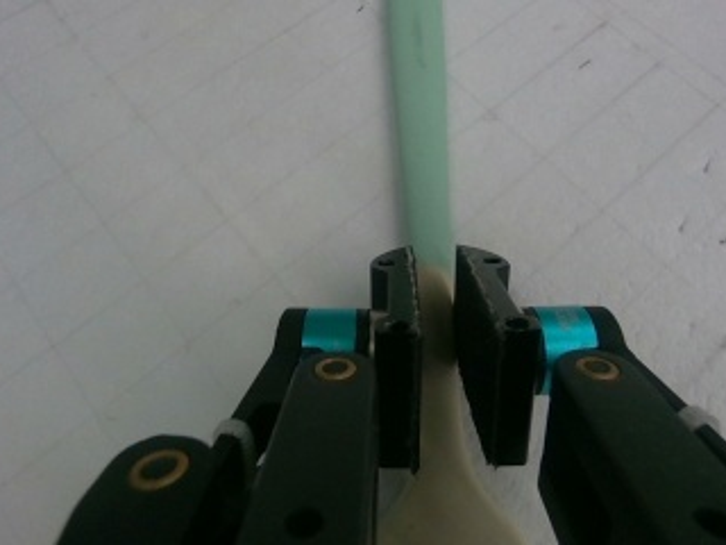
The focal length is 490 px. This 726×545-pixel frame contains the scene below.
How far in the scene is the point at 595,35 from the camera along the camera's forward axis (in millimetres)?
136

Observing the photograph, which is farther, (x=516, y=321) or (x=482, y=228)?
(x=482, y=228)

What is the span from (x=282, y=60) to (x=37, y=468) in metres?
0.11

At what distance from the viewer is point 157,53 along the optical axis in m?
0.14

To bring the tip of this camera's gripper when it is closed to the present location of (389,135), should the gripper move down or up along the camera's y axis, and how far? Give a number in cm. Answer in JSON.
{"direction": "up", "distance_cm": 4.4}

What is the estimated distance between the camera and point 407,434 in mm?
76

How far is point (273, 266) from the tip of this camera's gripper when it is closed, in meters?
0.04

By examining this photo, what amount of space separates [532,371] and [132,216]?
0.10 m

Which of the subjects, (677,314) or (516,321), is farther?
(677,314)

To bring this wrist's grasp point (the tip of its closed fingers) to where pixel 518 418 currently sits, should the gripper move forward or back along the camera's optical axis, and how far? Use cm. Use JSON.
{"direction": "back", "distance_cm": 3.7}

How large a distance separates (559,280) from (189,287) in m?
0.09

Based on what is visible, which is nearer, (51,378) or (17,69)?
(51,378)

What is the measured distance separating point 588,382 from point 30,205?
131 mm

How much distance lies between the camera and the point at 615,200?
118 millimetres

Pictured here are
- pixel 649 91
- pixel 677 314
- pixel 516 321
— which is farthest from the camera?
pixel 649 91

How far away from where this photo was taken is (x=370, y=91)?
13.2 centimetres

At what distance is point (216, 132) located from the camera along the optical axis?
0.13 metres

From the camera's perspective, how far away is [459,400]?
9.2 cm

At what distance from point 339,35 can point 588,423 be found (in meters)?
0.12

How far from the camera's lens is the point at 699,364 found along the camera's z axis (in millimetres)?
103

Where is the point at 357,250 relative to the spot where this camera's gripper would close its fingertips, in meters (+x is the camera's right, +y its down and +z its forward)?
(-0.015, -0.014, 0.004)

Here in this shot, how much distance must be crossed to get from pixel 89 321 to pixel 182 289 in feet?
0.07

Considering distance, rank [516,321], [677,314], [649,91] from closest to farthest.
1. [516,321]
2. [677,314]
3. [649,91]

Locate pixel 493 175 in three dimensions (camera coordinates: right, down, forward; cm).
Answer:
(3.3, -2.4, 12.2)

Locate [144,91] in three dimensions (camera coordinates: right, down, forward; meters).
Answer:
(-0.059, -0.049, 0.136)

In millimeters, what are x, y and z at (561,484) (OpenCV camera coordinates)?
(27, 29, 66)

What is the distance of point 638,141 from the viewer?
0.12 meters
